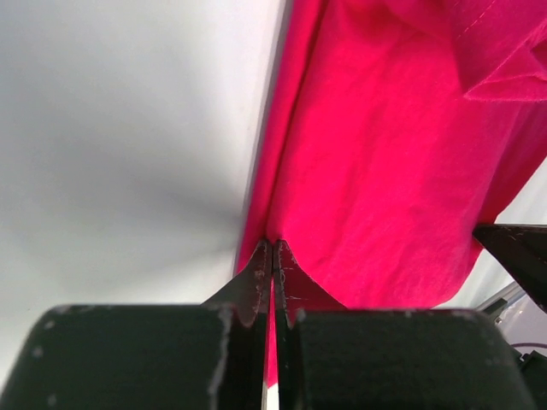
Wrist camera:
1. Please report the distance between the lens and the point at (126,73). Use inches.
3.5 inches or so.
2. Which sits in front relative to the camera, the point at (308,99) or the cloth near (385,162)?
Closer: the point at (308,99)
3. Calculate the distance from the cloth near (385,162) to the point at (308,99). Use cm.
It comes to 6.5 centimetres.
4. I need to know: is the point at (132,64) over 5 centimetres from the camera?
yes
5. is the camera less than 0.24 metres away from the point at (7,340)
yes
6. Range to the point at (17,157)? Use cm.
8.5 centimetres or so.
